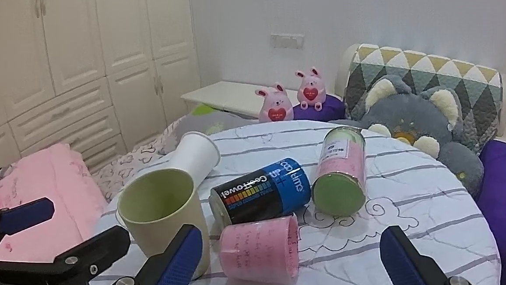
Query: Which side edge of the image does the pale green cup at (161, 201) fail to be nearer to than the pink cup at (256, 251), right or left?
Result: Right.
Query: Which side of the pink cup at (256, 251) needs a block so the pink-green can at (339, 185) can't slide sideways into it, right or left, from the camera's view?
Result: Right.
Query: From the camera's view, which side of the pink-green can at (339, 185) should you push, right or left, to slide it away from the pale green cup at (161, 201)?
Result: Left.
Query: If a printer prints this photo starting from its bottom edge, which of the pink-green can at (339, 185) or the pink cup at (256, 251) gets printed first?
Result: The pink cup.
